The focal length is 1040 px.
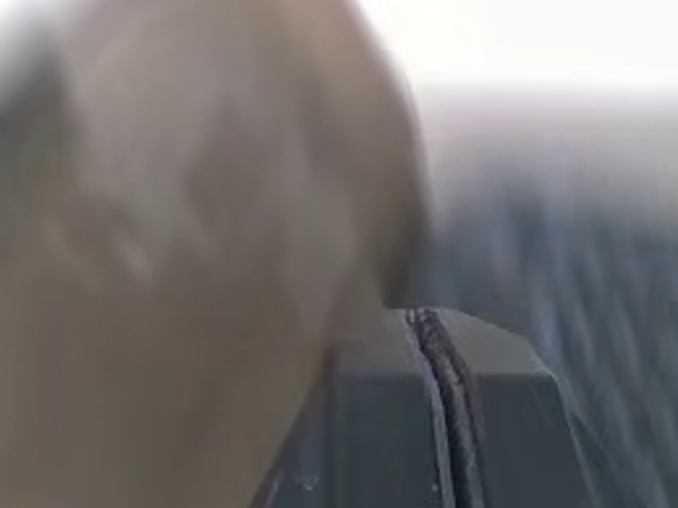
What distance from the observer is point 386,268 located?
0.192m

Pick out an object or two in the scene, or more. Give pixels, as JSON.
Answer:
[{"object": "blurred lid", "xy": [137, 289]}]

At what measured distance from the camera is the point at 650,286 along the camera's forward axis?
7.55 inches

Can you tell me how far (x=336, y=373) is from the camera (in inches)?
3.07

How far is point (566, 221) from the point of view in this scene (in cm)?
20.5

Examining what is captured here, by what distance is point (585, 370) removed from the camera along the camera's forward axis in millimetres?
180

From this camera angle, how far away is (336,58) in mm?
226

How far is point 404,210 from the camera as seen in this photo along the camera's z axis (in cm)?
20.6
